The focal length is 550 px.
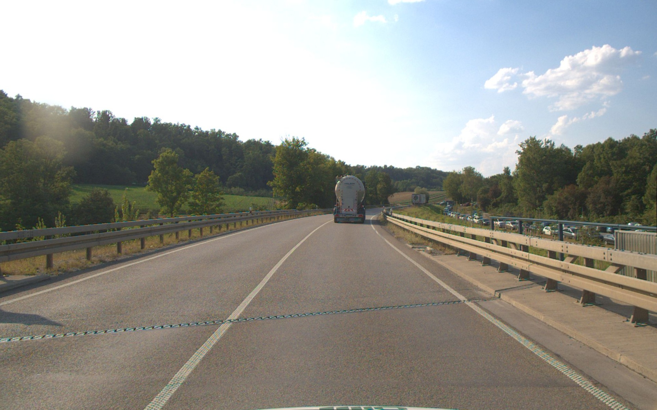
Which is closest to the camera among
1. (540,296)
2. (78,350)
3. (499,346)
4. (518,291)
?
(78,350)

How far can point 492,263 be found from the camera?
13249 millimetres

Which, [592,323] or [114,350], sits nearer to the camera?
[114,350]

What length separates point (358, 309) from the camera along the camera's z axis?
8.27 meters

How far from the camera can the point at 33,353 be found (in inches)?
224

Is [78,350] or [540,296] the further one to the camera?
[540,296]

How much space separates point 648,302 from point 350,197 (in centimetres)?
3921

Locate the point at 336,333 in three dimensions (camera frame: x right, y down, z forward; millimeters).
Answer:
(37, 1550, 6809)

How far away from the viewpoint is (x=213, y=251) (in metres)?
17.3

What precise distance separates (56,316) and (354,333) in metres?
4.16

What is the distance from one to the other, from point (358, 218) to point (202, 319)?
3771cm

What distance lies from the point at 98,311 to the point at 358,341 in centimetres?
407

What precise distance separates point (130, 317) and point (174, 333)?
1.30 meters

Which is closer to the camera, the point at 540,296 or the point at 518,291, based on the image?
the point at 540,296

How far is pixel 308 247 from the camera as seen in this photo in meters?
19.7

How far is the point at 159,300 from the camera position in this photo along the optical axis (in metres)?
8.96

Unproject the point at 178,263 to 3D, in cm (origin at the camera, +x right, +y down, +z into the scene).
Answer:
(-398, 152, 1414)

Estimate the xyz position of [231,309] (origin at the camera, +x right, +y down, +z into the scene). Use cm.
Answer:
(-152, 153, 818)

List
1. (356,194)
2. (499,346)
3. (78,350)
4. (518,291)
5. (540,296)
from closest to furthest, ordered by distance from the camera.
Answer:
(78,350), (499,346), (540,296), (518,291), (356,194)

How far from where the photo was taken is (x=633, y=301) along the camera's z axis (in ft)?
20.9

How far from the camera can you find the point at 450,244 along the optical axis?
58.3 ft

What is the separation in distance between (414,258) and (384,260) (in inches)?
42.7

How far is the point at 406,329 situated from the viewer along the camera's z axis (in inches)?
274
